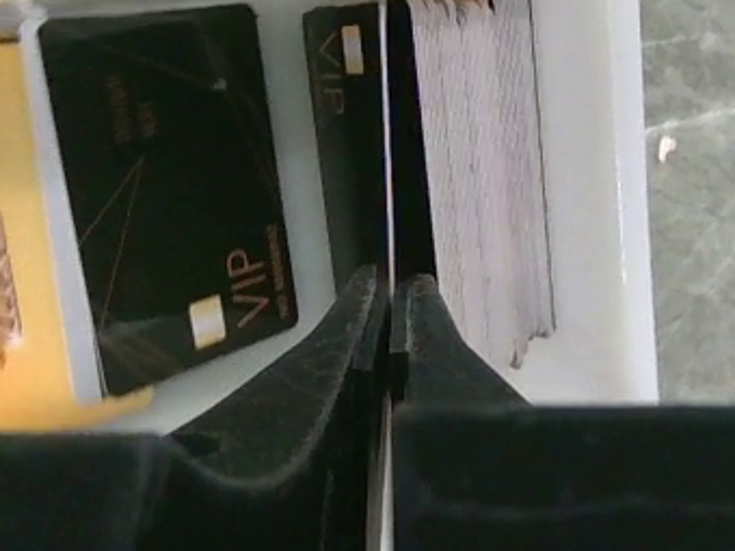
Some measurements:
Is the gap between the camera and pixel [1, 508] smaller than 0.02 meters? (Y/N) N
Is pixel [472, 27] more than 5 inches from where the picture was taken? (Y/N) Y
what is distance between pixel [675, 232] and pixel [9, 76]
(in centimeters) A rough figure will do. I get 22 centimeters.
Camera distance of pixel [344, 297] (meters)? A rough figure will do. Around 0.13 meters.
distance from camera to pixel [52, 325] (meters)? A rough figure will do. Looks like 0.19 meters.
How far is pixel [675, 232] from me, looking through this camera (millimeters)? It's 300 millimeters away.
